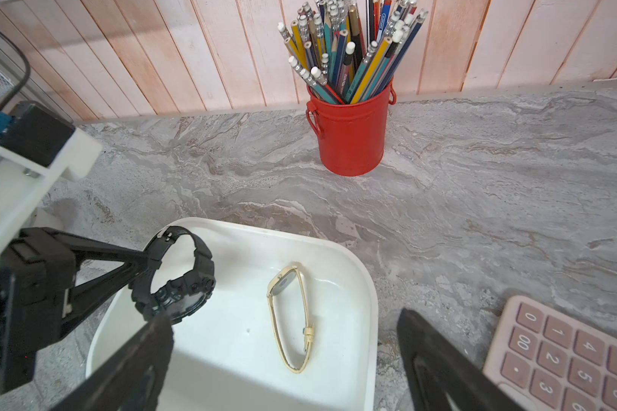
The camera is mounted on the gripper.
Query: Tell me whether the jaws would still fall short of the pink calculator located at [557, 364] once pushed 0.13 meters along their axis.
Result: No
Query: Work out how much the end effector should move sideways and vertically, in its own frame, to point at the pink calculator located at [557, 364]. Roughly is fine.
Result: Right 21 centimeters, down 11 centimeters
